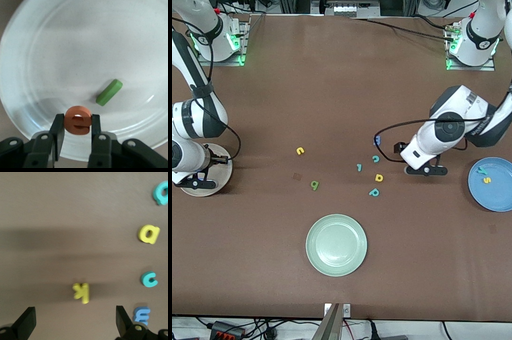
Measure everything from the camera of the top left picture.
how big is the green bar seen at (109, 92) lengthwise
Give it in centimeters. Probably 3.2 centimeters.
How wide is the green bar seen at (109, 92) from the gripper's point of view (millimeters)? It's about 11 millimeters across.
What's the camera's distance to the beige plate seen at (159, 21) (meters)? It's about 0.151 meters away.
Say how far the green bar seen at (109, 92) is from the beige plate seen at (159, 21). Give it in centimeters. Just about 8.1 centimeters.
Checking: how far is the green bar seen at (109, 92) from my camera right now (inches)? Depth: 6.8 inches.
